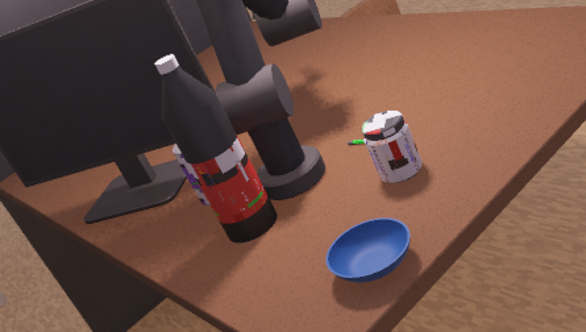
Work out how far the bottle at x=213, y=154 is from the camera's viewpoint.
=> approximately 1.04 m
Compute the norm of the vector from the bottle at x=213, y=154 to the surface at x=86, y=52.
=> approximately 0.42 m
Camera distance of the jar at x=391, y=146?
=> approximately 1.04 m
